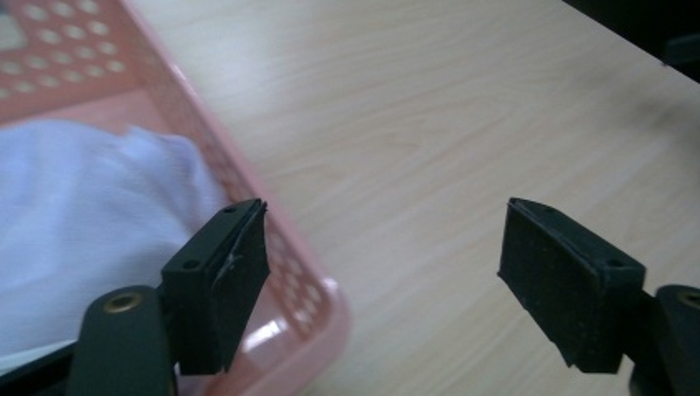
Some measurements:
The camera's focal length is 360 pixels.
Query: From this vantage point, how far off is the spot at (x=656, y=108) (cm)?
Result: 42.0 centimeters
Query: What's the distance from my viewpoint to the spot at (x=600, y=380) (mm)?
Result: 225 millimeters
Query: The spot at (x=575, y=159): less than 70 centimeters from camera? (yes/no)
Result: yes
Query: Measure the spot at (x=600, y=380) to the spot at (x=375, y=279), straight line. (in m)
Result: 0.155 meters
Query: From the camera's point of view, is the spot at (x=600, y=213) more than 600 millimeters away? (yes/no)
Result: no
